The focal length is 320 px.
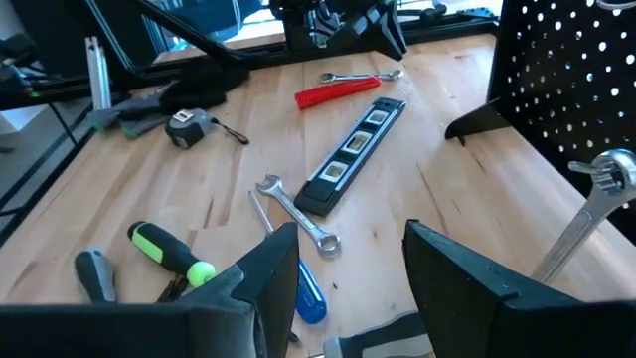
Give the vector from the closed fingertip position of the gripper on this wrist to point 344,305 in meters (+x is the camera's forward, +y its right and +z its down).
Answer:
(0.156, 0.006, 0.085)

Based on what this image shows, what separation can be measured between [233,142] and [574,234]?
1.314 feet

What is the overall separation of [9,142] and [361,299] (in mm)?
2938

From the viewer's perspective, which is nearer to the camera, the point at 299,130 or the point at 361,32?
the point at 361,32

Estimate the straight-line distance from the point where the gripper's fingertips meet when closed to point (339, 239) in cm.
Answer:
20.4

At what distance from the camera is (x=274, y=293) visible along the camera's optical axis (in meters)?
0.073

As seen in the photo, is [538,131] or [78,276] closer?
[78,276]

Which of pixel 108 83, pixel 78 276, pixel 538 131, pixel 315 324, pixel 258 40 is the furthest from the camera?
pixel 258 40

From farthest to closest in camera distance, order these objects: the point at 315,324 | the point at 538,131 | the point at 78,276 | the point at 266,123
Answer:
1. the point at 266,123
2. the point at 538,131
3. the point at 78,276
4. the point at 315,324

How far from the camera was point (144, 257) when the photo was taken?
0.331 m

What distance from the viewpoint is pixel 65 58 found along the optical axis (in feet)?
7.491

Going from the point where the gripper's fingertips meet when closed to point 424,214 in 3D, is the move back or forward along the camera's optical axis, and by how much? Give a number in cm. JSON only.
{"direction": "forward", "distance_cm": 21.2}

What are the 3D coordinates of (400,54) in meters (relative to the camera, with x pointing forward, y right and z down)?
(0.480, 0.115, -0.188)

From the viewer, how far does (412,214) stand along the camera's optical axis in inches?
12.74

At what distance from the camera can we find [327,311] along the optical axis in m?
0.264

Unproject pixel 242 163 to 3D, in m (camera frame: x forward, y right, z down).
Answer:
(0.423, -0.106, -0.021)

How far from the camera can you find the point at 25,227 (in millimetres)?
391

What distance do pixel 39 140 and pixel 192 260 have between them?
2.622m

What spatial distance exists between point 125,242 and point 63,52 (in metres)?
2.690

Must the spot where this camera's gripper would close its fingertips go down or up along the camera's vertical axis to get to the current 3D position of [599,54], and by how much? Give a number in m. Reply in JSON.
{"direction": "up", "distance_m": 0.110}

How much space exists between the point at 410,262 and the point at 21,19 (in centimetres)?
305.7

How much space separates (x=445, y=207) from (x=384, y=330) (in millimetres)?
150

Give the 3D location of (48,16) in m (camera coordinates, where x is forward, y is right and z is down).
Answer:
(2.109, -1.821, -1.077)

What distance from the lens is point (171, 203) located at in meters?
0.386

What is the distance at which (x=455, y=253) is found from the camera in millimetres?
79

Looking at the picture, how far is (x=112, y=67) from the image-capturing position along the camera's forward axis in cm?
60.2
